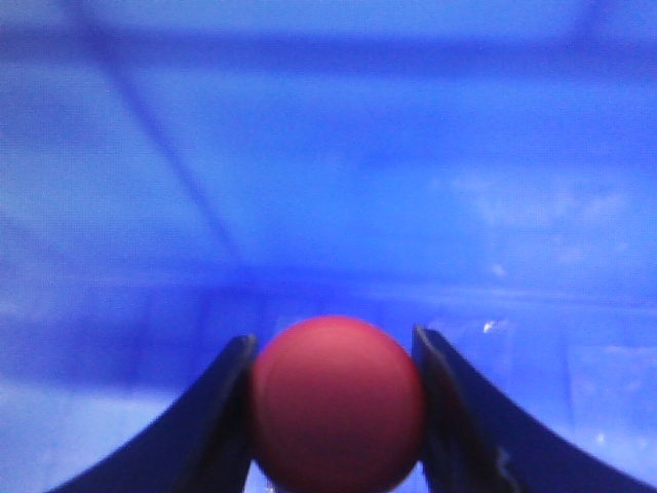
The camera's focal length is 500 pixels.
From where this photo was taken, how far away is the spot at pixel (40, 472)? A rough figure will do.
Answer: Approximately 17 centimeters.
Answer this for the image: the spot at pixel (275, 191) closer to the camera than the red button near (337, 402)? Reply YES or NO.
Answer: NO.
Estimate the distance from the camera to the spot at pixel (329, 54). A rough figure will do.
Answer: Approximately 8 centimeters.
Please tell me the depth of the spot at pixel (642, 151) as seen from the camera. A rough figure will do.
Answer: Approximately 10 centimeters.
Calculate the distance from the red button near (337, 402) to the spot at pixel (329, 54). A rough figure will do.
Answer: Approximately 6 centimeters.
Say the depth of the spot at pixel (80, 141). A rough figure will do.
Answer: Approximately 11 centimeters.
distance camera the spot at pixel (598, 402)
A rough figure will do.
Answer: Approximately 17 centimeters.
